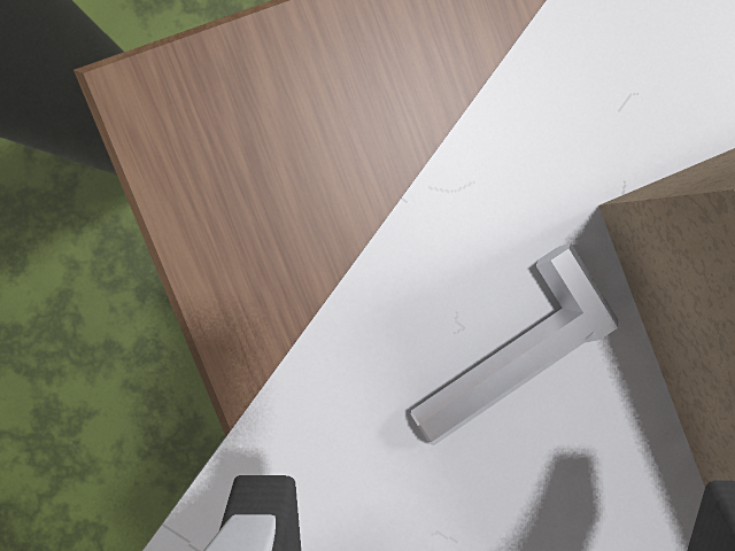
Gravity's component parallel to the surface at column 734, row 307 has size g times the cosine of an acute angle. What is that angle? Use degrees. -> approx. 0°
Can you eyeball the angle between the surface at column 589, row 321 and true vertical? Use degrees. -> approx. 90°
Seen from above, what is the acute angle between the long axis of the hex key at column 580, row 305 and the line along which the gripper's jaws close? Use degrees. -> approx. 34°
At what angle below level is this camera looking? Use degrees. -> approx. 85°
